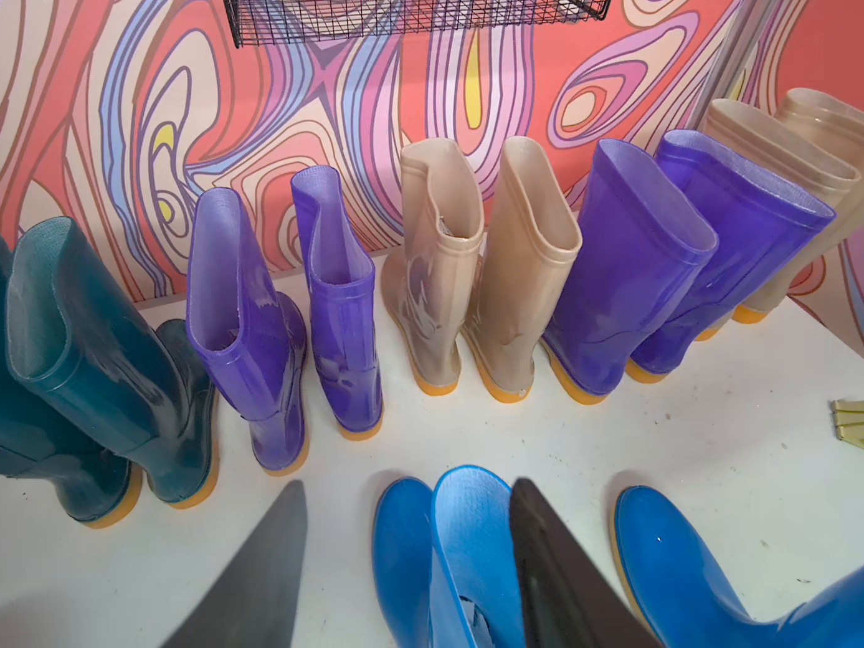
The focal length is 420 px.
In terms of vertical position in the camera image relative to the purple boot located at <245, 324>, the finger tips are further down.
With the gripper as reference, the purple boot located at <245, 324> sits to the left.
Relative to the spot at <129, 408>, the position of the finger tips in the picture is lower.
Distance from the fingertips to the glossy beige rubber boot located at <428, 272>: 0.303 m.
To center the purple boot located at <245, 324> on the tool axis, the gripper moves 0.109 m to the left and 0.070 m down.
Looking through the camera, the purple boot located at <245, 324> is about 0.281 m away.
